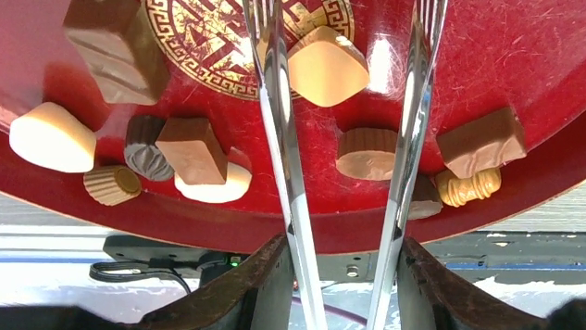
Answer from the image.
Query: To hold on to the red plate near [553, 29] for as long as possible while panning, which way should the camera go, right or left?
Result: right
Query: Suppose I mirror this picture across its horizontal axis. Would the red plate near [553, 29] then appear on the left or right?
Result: right
